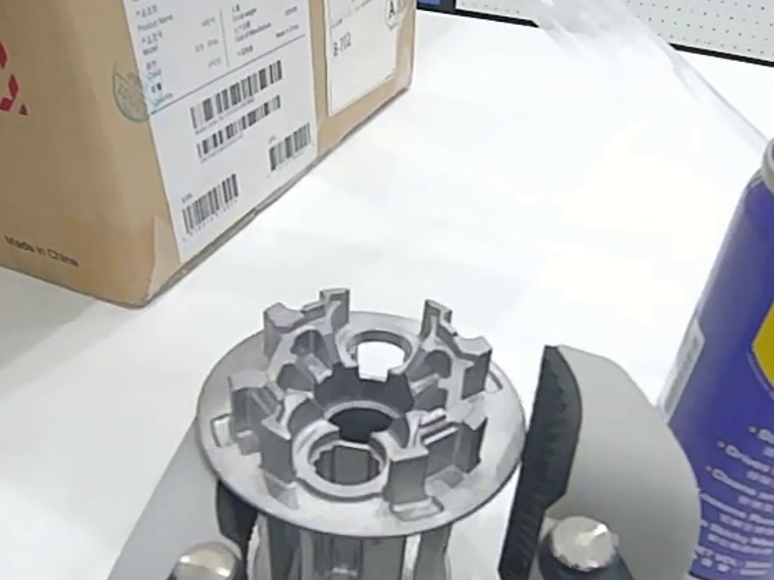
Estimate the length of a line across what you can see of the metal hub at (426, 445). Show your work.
Physical size ≈ 4.4 cm
Edge pixels: (256, 509), (521, 410)
Apparent size = √((521 − 256)² + (509 − 410)²) = 283 px
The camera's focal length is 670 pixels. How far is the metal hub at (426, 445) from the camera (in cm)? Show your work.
Distance from the camera = focal length × physical size / apparent size = 670 × 4.4 / 283 = 10.4 cm
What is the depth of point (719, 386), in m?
0.120
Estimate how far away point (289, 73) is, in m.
0.258
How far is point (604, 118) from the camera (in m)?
0.341
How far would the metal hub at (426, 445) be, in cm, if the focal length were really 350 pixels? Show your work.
Distance from the camera = focal length × physical size / apparent size = 350 × 4.4 / 283 = 5.4 cm
